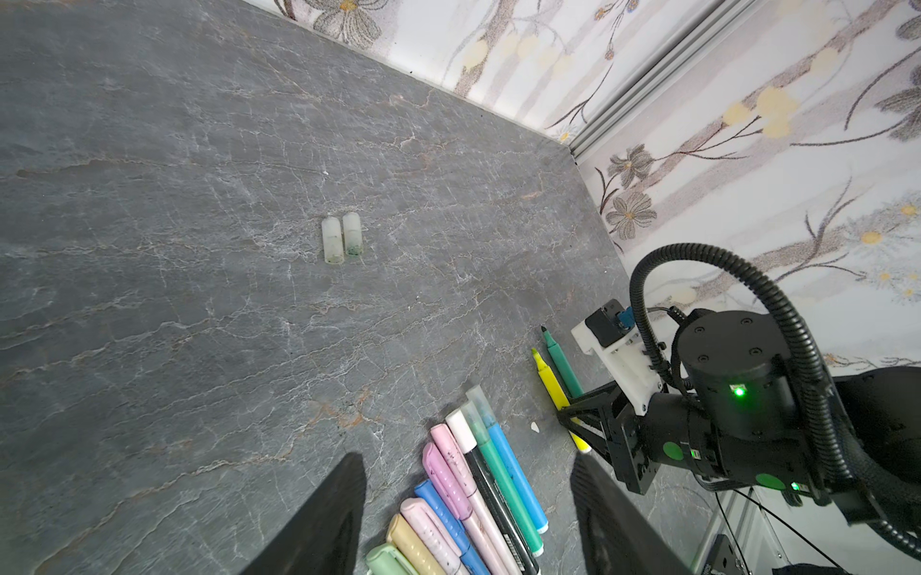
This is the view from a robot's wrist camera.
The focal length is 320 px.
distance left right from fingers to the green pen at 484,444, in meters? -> right: 0.014 meters
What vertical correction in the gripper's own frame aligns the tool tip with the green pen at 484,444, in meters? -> down: 0.160 meters
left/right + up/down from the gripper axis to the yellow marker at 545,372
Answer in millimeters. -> right: 90 millimeters, down: 166 millimeters
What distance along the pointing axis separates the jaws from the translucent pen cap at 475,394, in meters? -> roughly 0.166 meters
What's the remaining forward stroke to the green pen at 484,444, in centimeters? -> roughly 13.4 centimeters
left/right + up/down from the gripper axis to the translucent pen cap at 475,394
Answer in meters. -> right: 0.007 meters, down: 0.134 meters
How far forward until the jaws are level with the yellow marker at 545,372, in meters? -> roughly 0.229 meters
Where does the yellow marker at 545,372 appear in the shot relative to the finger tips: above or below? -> above
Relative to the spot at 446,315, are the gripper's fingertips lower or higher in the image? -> lower
